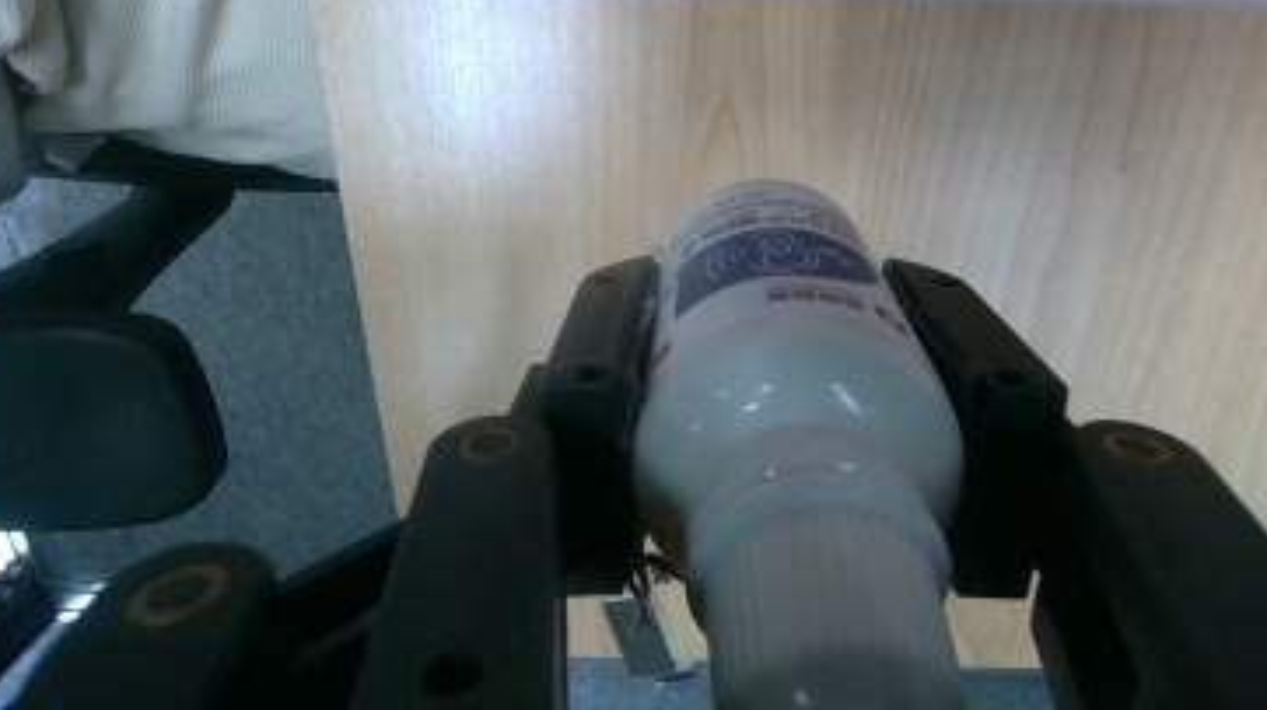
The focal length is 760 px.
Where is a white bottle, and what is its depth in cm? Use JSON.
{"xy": [799, 438], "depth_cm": 6.7}
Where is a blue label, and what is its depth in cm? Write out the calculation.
Location: (761, 253)
Edge pixels: (678, 278), (854, 250)
Size in pixels = √((854 − 678)² + (278 − 250)²) = 178 px
Physical size ≈ 2.2 cm
Distance from the camera = focal length × physical size ÷ size in pixels = 760 × 2.2 ÷ 178 = 9.4 cm
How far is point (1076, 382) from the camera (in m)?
0.277
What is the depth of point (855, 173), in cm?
24.5
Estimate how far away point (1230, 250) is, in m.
0.254
